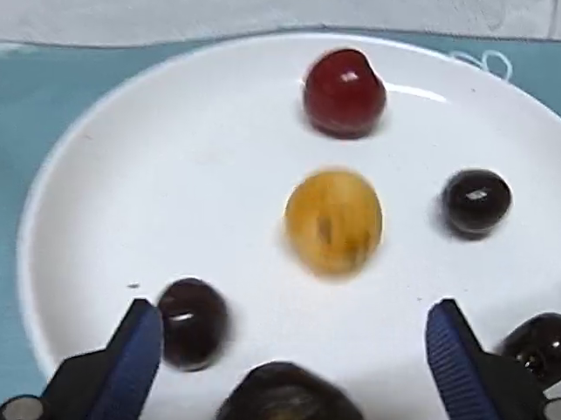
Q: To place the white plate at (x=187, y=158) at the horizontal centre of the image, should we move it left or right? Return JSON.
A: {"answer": "right"}
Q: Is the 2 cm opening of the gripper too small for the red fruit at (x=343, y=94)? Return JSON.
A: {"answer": true}
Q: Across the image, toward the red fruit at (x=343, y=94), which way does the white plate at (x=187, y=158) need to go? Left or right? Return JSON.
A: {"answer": "right"}
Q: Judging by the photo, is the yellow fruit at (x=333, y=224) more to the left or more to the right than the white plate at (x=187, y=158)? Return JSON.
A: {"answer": "right"}
